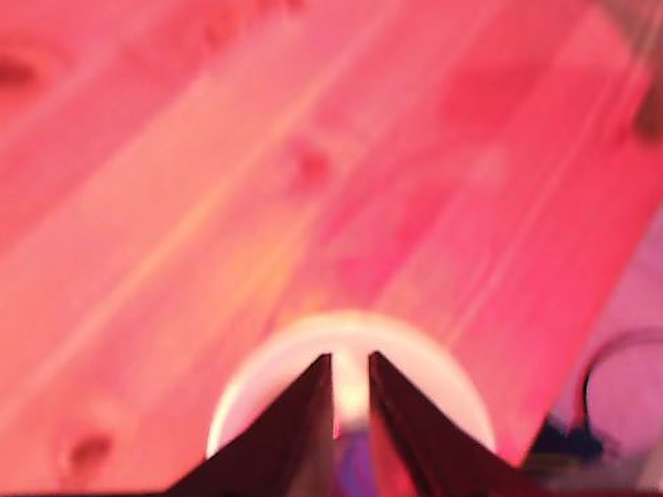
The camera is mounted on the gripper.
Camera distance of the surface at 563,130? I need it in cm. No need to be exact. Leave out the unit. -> 33
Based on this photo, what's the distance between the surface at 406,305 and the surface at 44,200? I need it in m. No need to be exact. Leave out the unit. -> 0.17
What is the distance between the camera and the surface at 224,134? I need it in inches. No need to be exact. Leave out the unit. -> 12
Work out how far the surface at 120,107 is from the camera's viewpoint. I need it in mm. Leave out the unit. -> 298
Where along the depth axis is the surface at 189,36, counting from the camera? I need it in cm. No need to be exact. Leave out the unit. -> 32
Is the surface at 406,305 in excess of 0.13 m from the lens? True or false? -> true
